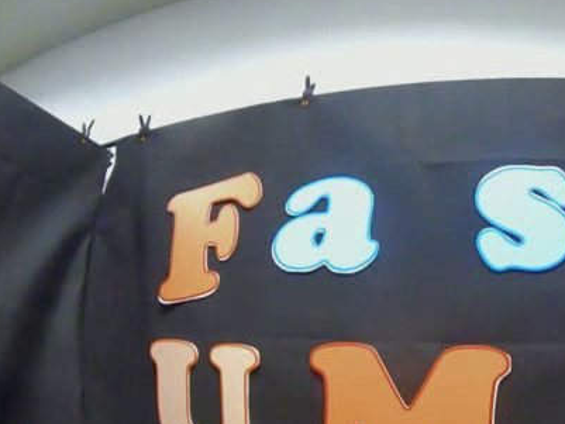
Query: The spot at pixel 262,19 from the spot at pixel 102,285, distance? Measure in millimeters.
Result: 1659 mm
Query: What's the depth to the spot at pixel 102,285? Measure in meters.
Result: 1.347 m
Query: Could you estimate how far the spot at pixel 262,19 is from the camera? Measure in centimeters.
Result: 221.9 cm
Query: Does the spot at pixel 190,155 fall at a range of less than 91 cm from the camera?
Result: no
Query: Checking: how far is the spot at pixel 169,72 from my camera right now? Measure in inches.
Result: 88.0 in
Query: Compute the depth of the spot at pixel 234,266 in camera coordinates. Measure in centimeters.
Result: 109.6 cm
